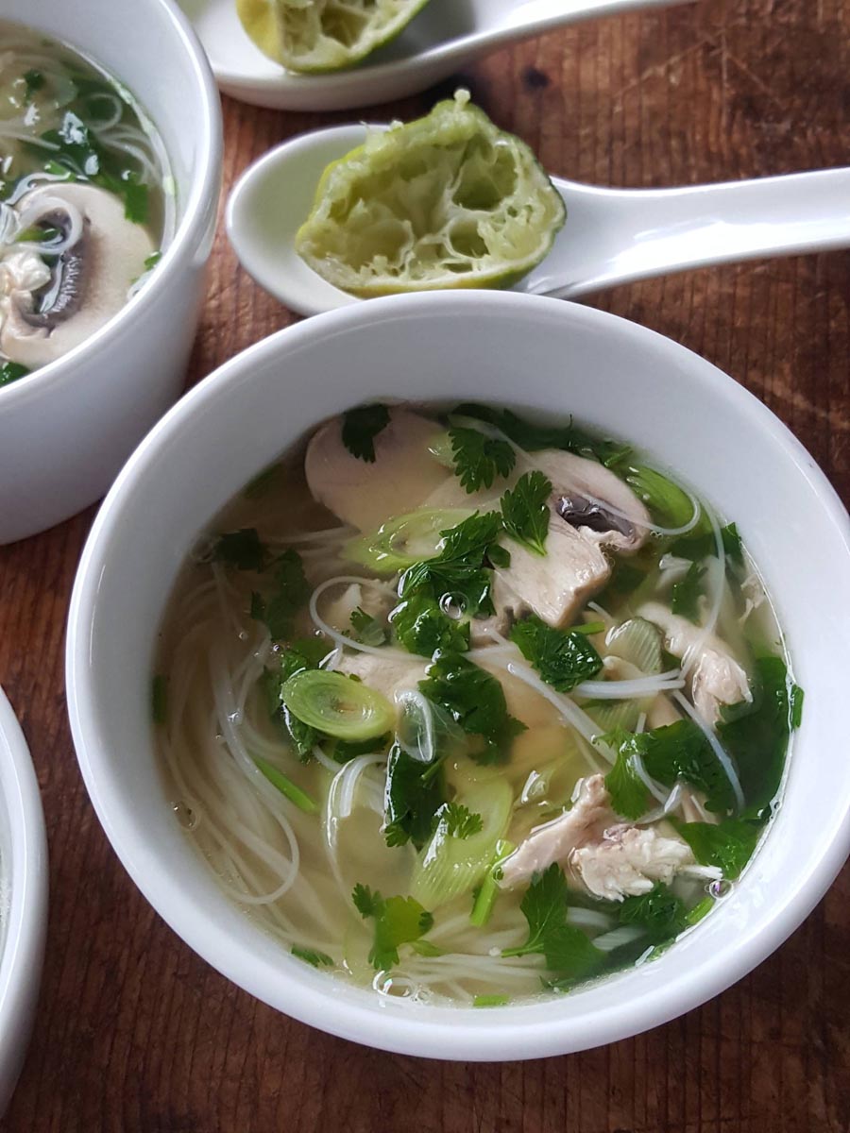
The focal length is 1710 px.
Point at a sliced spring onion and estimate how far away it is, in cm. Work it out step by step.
Location: (404, 539)
Endpoints: (352, 561), (471, 511)
Apparent size = sqrt((471 - 352)^2 + (561 - 511)^2) = 129 px
Actual size ≈ 2.4 cm
Distance from the camera = focal length * actual size / apparent size = 1710 * 2.4 / 129 = 31.8 cm
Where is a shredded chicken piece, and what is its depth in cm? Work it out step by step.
Location: (629, 861)
Endpoints: (573, 870), (690, 851)
Apparent size = sqrt((690 - 573)^2 + (870 - 851)^2) = 119 px
Actual size ≈ 2.0 cm
Distance from the camera = focal length * actual size / apparent size = 1710 * 2.0 / 119 = 28.7 cm
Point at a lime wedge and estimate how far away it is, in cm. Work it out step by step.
Location: (433, 209)
Endpoints: (297, 236), (553, 186)
Apparent size = sqrt((553 - 297)^2 + (236 - 186)^2) = 261 px
Actual size ≈ 5.2 cm
Distance from the camera = focal length * actual size / apparent size = 1710 * 5.2 / 261 = 34.1 cm
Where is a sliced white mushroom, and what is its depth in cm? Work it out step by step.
Location: (378, 476)
Endpoints: (308, 485), (433, 457)
Apparent size = sqrt((433 - 308)^2 + (485 - 457)^2) = 128 px
Actual size ≈ 2.4 cm
Distance from the camera = focal length * actual size / apparent size = 1710 * 2.4 / 128 = 32.1 cm
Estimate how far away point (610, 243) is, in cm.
34.8
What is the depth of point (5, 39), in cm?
36.1
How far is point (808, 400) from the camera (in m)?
0.348
